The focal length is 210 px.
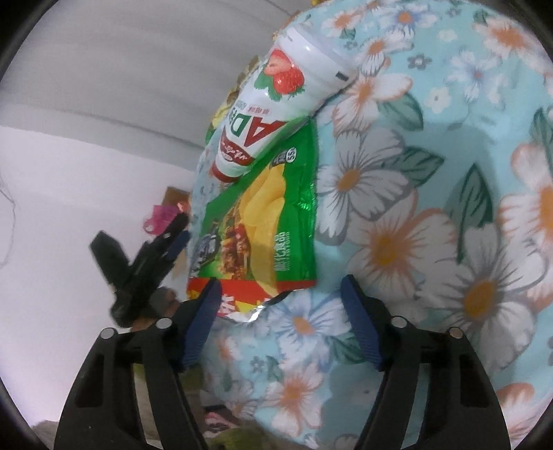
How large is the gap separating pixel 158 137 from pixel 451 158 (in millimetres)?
1370

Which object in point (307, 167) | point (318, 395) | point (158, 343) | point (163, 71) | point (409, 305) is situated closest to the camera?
point (158, 343)

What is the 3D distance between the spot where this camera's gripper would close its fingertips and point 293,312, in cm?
4.4

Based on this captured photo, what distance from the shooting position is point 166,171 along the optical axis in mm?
1106

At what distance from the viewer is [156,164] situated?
1.05m

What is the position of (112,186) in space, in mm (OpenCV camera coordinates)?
(-989, -270, 964)

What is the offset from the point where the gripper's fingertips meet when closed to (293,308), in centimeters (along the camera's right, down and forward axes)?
(1.1, 2.5, 3.3)

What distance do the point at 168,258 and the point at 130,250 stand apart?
1397 millimetres

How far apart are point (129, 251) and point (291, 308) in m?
1.53

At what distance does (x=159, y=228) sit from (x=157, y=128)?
23.87 inches

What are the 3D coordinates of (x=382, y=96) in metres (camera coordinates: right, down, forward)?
(0.080, -0.103, 0.125)

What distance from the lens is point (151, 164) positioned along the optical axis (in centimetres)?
103.1

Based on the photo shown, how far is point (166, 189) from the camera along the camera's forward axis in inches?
45.93

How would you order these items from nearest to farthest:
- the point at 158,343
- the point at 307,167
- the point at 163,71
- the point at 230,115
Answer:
the point at 158,343 < the point at 307,167 < the point at 230,115 < the point at 163,71

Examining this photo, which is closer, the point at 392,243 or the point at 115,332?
the point at 115,332

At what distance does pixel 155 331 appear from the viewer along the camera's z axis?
6.7 cm

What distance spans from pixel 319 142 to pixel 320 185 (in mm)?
43

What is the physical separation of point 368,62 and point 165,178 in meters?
1.26

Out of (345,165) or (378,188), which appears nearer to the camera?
(378,188)

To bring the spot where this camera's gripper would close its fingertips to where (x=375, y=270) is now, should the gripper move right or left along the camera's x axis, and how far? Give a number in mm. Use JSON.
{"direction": "right", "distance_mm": 56}

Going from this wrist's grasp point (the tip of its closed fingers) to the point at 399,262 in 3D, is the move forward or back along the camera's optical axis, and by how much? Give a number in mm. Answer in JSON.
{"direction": "back", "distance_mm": 25}

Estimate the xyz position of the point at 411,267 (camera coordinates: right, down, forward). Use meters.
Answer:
(0.071, 0.019, 0.098)

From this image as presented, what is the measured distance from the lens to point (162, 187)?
3.765ft

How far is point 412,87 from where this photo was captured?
0.338 feet

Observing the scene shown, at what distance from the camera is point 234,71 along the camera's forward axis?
0.80 metres

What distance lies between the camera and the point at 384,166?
12.1 centimetres

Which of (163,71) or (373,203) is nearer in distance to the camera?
(373,203)
